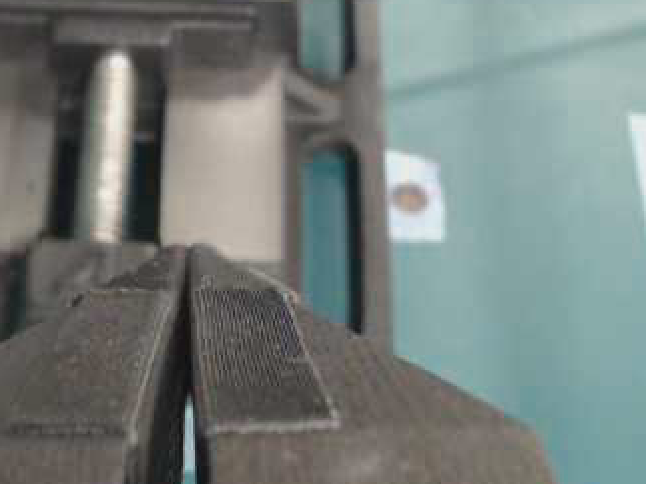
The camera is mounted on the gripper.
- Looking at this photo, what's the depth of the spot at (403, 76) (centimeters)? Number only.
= 40.2
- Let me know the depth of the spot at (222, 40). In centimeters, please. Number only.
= 35.1
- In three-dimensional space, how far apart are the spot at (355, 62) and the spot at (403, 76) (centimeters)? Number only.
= 1.8
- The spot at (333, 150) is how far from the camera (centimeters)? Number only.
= 38.2
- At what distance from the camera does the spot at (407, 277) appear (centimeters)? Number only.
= 36.7
